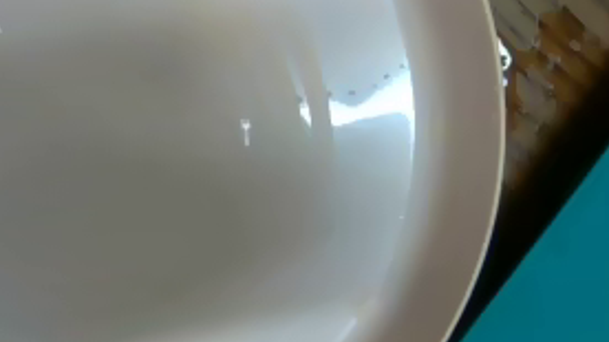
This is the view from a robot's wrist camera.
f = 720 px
### Where in the image do you see a plate, and how far from the camera (in inches)? Don't guess: give null if it isn't shown.
x=87, y=168, 6.9 inches

### Point x=133, y=166 — depth (inches)? Answer in a sentence.
Relative to the camera, point x=133, y=166 sits at a depth of 7.0 inches.

### Estimate how far from the lens point x=360, y=336 is. Measure in inches. Answer in a sentence.
The estimated depth of point x=360, y=336 from the camera is 7.4 inches.

